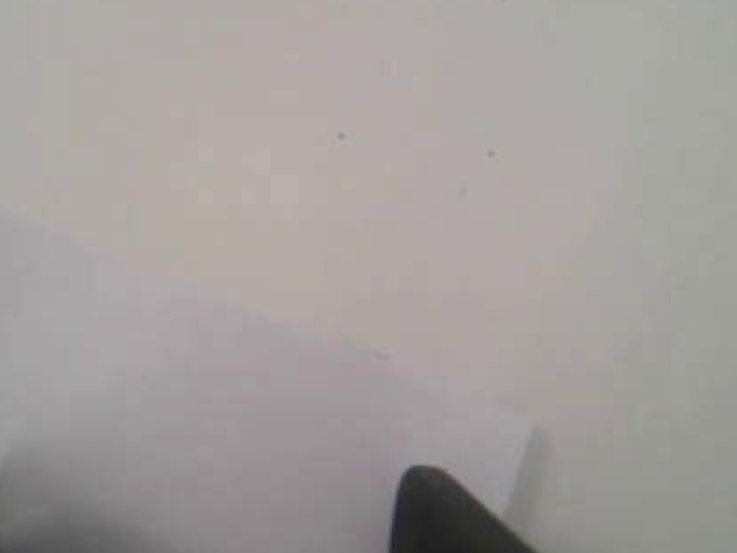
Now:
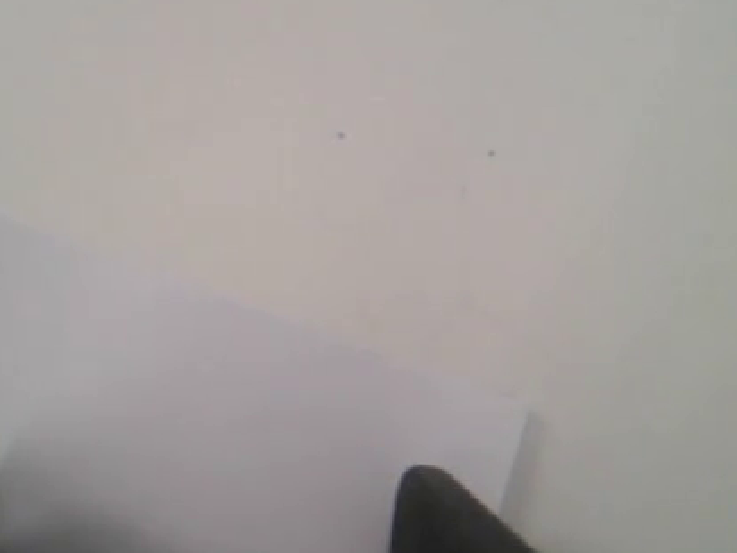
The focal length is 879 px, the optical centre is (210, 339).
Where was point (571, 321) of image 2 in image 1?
[572, 323]
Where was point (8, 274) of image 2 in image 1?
[8, 275]
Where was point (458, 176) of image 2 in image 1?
[460, 177]
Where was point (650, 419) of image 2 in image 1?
[651, 422]
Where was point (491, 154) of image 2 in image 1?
[492, 156]
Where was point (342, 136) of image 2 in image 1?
[343, 138]
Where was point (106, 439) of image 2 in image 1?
[106, 440]
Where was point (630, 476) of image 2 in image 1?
[631, 479]
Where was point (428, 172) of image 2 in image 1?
[429, 174]
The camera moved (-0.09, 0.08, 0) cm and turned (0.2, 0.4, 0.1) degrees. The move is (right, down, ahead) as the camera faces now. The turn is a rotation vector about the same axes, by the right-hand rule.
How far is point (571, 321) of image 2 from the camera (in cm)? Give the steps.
In image 1: (572, 323)
Lens distortion: small
Corrected for the turn = (572, 323) rotated by (-0.2, -0.4, -0.1) degrees = (565, 325)
Disparity in x = 565 - 571 = -6 px, too small to triangulate
Estimated depth ≈ 13.6 cm
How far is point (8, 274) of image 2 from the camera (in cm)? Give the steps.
In image 1: (8, 275)
Lens distortion: small
Corrected for the turn = (8, 275) rotated by (-0.2, -0.4, -0.1) degrees = (1, 278)
Disparity in x = 1 - 8 = -7 px, too small to triangulate
Estimated depth ≈ 13.5 cm
